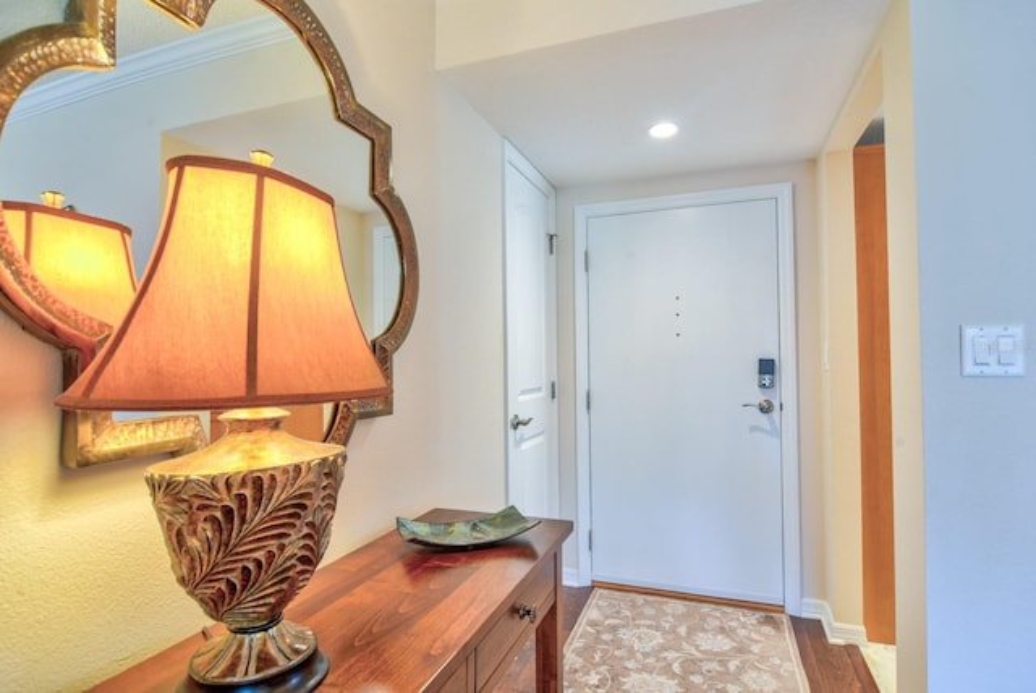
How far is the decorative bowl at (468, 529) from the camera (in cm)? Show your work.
Endpoints: (399, 535), (540, 519)
True span ≈ 34.3 cm
Span in the image = sqrt((540 - 399)^2 + (535 - 519)^2) = 142 px
Focal length ≈ 540 px
Depth = focal length * true span / span in the image = 540 * 34.3 / 142 = 130.4 cm
